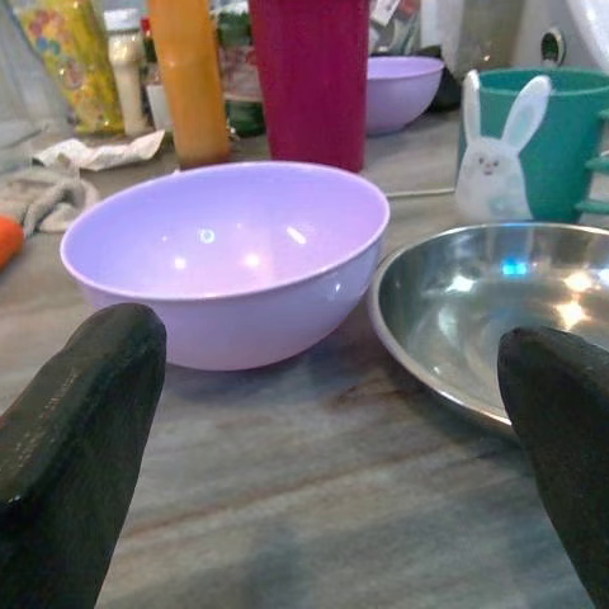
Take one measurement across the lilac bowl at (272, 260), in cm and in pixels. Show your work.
True span ~ 10.8 cm
Opposite edges: (84, 291), (381, 243)
Span in the image = sqrt((381 - 84)**2 + (291 - 243)**2) = 301 px
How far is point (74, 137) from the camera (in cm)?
59.7
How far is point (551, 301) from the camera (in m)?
0.247
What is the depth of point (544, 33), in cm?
58.3
